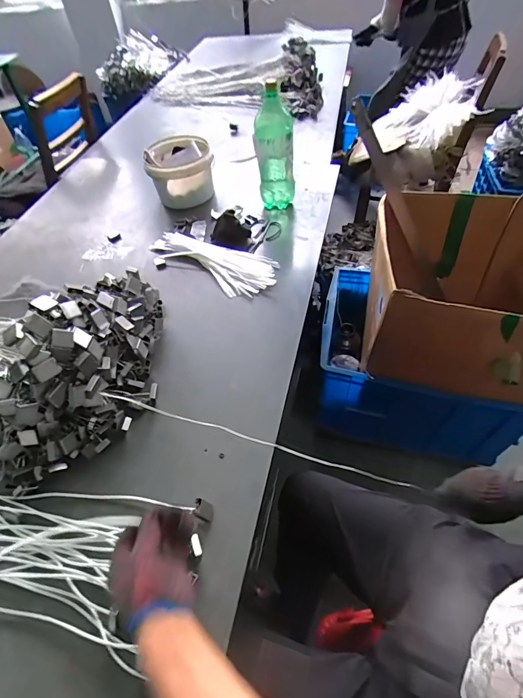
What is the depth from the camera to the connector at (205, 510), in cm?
61.8
